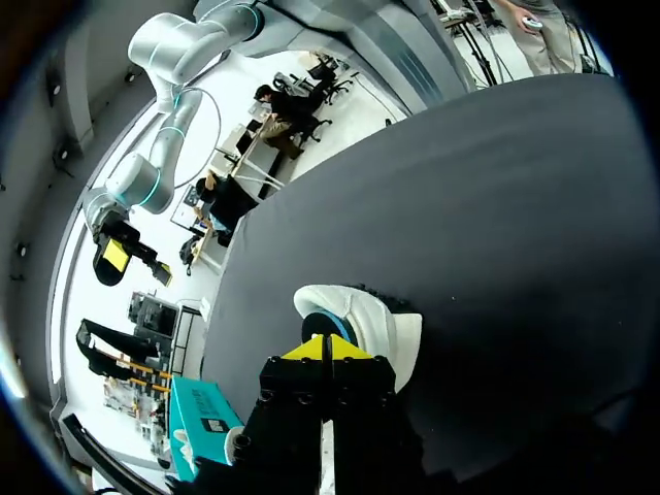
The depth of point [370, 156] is 38 cm.
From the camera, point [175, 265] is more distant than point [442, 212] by 217 cm.
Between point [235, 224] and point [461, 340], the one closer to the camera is point [461, 340].
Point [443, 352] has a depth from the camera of 17 cm.
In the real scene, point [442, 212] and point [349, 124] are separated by 262 cm, point to point.
